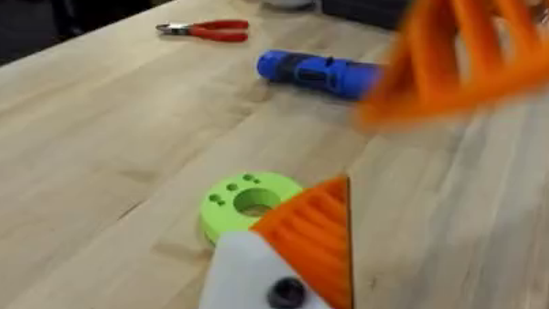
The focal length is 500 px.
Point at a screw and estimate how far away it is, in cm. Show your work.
Position in the image: (286, 294)
Edges: (267, 294), (305, 294)
Size in pixels = 305 - 267 = 38 px
Actual size ~ 1.0 cm
Depth = focal length * actual size / size in pixels = 500 * 1.0 / 38 = 13.2 cm
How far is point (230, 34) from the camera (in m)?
0.712
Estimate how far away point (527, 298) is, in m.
0.370
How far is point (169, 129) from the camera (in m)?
0.512
